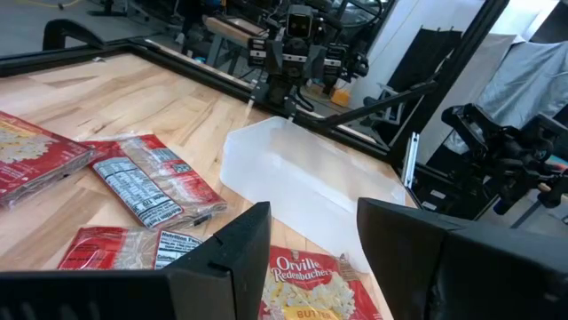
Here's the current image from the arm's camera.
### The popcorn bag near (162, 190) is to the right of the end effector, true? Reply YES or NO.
NO

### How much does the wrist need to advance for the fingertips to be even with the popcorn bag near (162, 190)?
8.1 inches

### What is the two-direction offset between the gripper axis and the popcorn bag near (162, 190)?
6.1 inches left, 3.5 inches down

